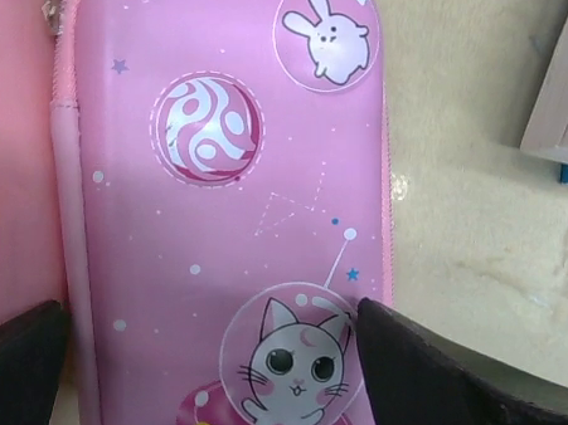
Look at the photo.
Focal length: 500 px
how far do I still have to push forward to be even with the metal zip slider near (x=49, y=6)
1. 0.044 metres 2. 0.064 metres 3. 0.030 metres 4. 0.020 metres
2
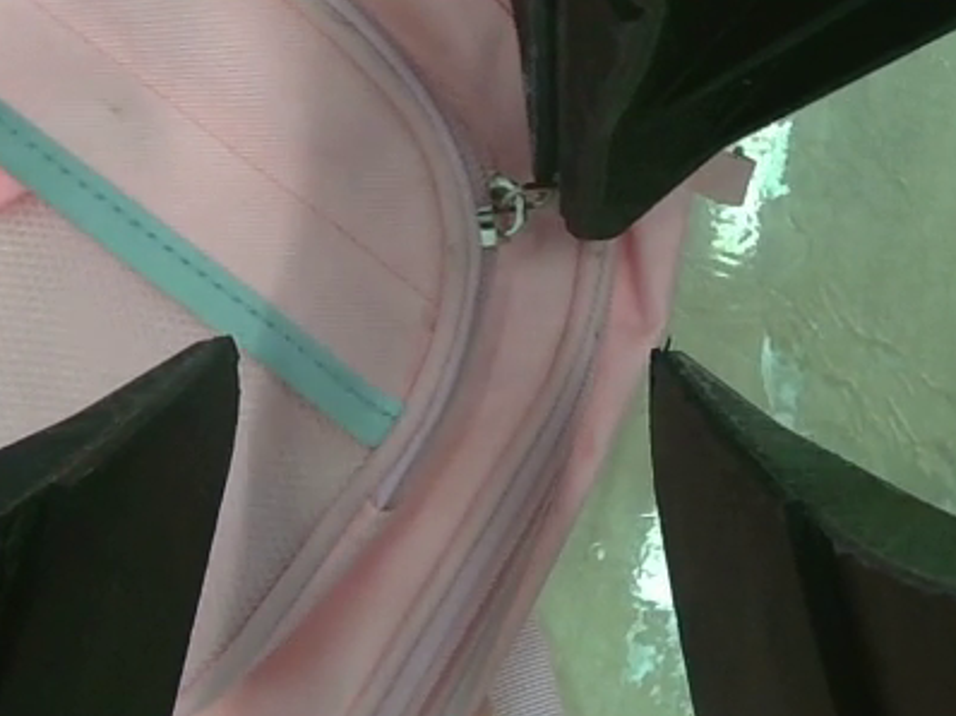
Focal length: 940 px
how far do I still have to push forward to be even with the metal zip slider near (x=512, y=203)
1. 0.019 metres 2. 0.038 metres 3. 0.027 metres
2
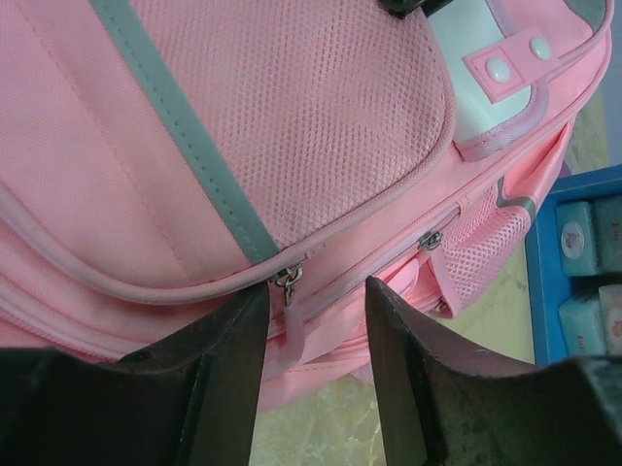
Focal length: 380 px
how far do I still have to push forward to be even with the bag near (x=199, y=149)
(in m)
0.014 metres
